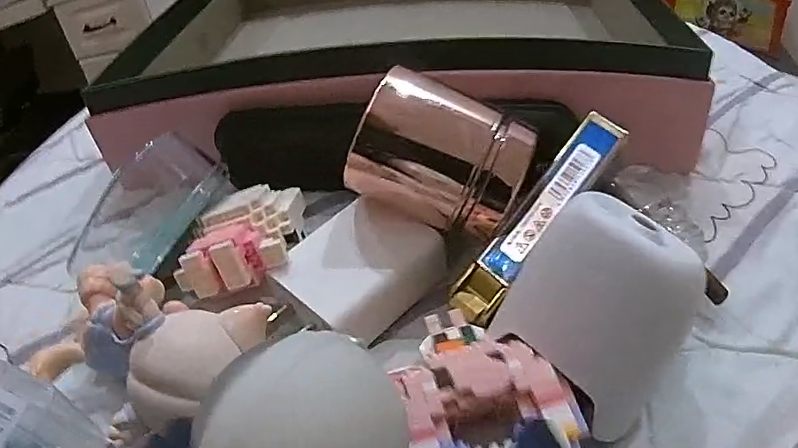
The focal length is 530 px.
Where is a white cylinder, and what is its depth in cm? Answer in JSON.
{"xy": [608, 295], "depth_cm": 12.2}
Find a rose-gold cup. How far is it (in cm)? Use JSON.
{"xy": [431, 151], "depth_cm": 15.5}
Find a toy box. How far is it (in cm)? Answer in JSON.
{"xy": [751, 15], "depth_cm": 81.3}
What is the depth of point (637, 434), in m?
0.13
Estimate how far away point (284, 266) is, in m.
0.17
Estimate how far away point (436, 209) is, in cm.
16.4
